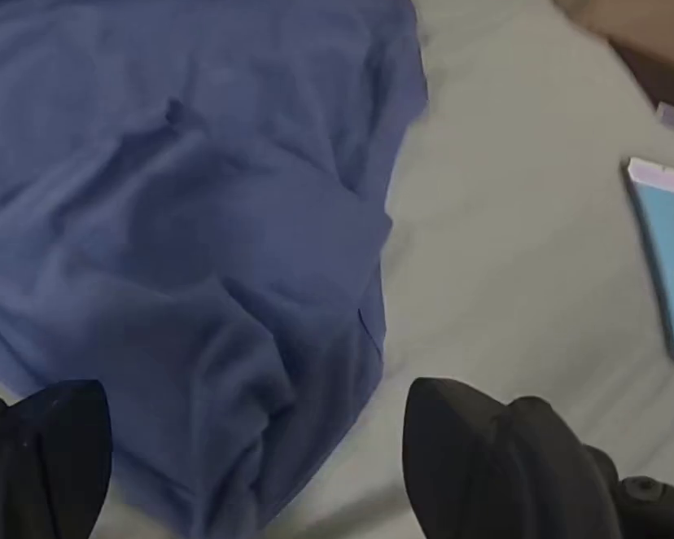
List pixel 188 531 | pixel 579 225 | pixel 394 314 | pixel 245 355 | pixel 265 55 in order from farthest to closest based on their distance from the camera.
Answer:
1. pixel 265 55
2. pixel 579 225
3. pixel 394 314
4. pixel 245 355
5. pixel 188 531

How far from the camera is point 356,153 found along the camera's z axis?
0.273m

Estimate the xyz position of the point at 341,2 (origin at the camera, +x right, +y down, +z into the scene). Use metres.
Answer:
(0.011, -0.224, 0.349)

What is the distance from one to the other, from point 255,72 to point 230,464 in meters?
0.255

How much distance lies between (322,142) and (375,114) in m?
0.049

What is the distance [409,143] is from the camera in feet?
0.954

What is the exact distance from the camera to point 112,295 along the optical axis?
7.40 inches

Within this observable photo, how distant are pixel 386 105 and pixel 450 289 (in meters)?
0.134

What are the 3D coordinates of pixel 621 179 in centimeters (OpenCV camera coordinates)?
(22.2, -5.9, 31.5)

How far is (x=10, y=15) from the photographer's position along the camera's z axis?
313 millimetres

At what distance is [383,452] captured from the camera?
0.188 meters

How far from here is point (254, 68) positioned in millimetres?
306

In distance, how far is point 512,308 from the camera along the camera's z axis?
0.778 ft

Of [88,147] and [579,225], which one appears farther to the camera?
[579,225]

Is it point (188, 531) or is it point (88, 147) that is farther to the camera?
point (88, 147)

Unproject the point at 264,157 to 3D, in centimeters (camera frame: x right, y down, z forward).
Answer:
(-4.0, -6.2, 25.1)

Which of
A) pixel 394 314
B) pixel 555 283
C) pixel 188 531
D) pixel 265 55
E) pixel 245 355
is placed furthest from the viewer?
pixel 265 55

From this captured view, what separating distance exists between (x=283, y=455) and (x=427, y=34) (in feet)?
1.186

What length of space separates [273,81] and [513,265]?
0.199 meters

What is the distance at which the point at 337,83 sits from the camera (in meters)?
0.308

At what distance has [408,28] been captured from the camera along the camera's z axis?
0.347m

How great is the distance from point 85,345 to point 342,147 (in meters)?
0.181

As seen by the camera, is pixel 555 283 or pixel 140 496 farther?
pixel 555 283
